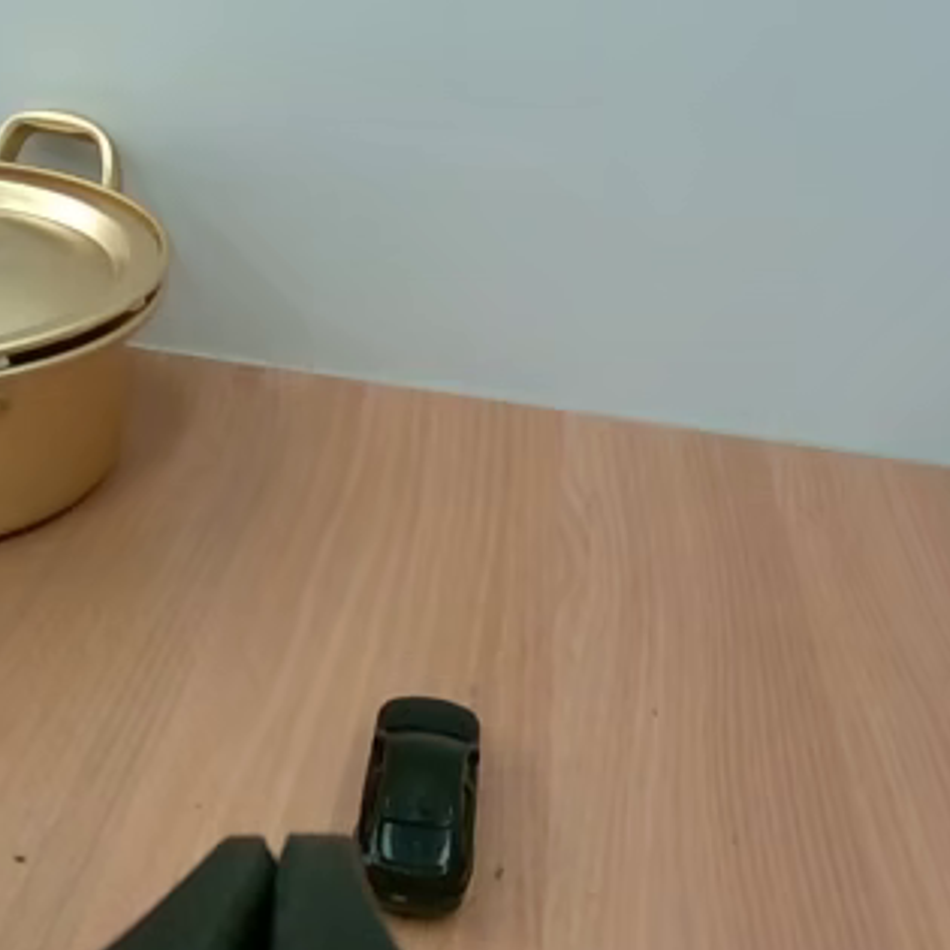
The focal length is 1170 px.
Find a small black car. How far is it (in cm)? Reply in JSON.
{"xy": [420, 788], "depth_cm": 27.0}
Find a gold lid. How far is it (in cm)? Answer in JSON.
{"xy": [43, 254], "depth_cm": 37.6}
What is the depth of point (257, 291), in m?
0.474
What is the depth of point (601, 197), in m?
0.434
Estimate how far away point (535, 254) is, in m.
0.450
